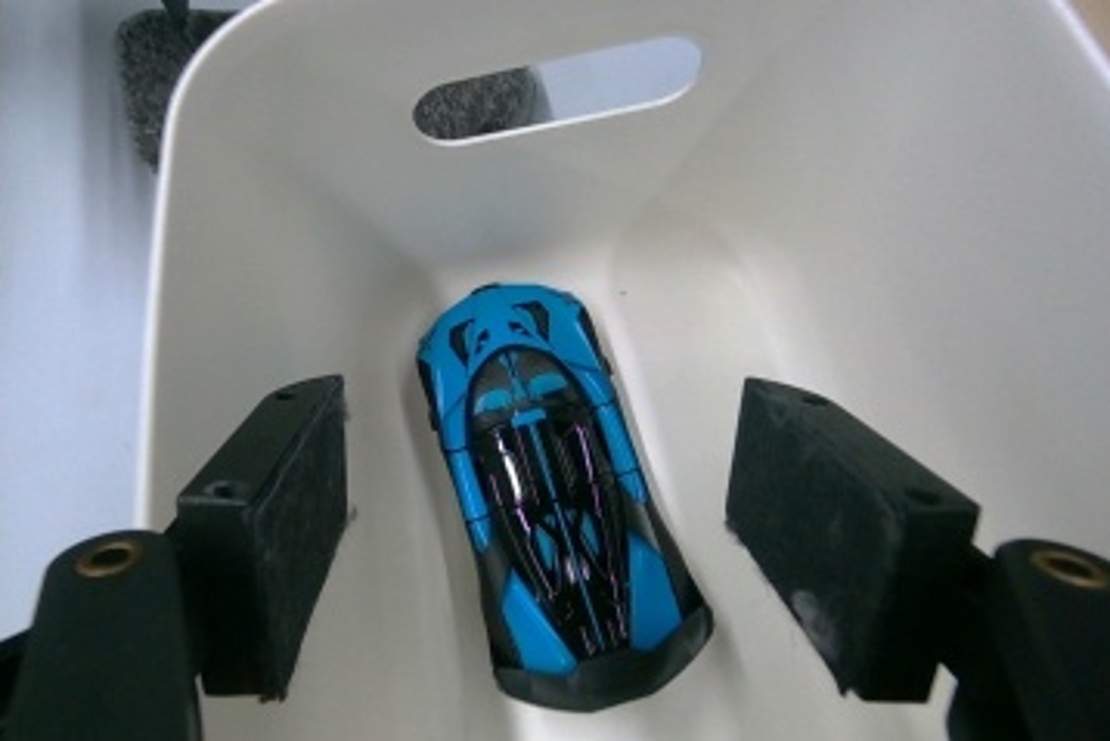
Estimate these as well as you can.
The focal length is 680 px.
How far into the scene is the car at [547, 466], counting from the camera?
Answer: 22.0 centimeters from the camera.
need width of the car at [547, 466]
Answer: Around 6.1 centimeters, I'd say.
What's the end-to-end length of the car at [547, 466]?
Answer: 14.6 centimeters end to end.
